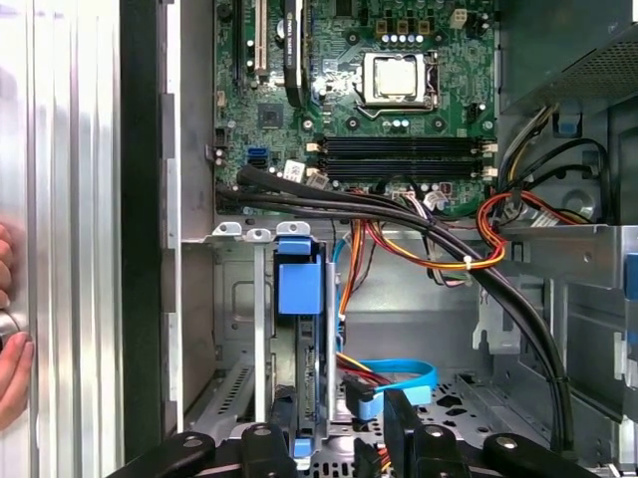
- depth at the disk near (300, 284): 0.204 m
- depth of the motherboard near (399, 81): 0.337 m
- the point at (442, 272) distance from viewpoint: 0.325 m
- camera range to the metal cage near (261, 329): 0.207 m
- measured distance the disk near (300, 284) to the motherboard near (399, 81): 0.223 m
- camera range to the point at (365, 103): 0.338 m
